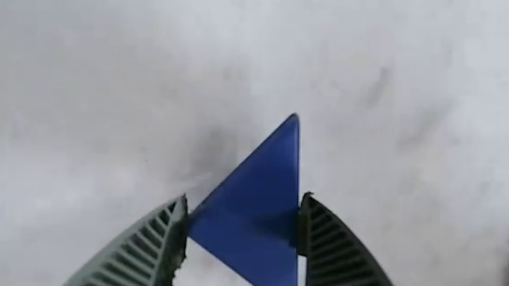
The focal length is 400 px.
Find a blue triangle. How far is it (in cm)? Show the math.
Pixel: (244, 223)
Edge pixels: (192, 213), (296, 214)
Apparent span = sqrt((296 - 192)^2 + (214 - 213)^2) = 104 px
Real span ≈ 3.0 cm
Depth = focal length * real span / apparent span = 400 * 3.0 / 104 = 11.5 cm
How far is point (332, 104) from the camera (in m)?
0.129
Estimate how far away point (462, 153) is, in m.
0.138
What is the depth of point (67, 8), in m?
0.115
